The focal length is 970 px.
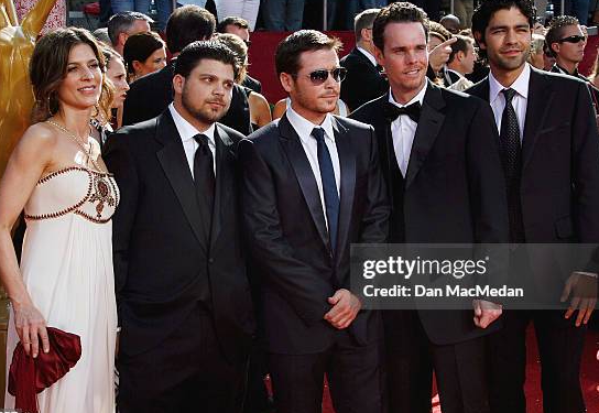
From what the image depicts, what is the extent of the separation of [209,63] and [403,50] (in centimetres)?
80

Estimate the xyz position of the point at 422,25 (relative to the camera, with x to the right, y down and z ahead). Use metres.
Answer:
(0.50, -0.74, 3.98)

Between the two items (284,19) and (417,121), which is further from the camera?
(284,19)

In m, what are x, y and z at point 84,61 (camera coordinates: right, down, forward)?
(-0.79, -0.53, 3.56)

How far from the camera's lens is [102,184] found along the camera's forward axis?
11.6ft

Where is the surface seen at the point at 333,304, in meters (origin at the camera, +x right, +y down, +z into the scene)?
(0.12, 0.36, 3.62)

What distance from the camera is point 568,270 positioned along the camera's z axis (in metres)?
3.91

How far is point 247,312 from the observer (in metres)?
3.68

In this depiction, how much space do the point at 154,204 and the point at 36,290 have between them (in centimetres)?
52

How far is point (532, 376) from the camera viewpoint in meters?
5.65

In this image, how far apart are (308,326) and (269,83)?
20.7 ft

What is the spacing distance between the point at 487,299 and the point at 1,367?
213 centimetres

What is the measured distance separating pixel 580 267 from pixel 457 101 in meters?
0.83

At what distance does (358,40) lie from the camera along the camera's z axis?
6.57 meters

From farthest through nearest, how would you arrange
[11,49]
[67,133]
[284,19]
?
[284,19], [11,49], [67,133]

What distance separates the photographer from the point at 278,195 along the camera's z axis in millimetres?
3650

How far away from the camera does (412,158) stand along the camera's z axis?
381 centimetres

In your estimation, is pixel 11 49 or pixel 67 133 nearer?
pixel 67 133

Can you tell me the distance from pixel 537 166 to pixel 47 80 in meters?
1.93

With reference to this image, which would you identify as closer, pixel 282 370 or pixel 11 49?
pixel 282 370

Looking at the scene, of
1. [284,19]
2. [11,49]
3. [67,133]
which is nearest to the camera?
[67,133]

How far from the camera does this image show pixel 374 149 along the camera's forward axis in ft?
12.5

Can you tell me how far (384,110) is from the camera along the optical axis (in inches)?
156
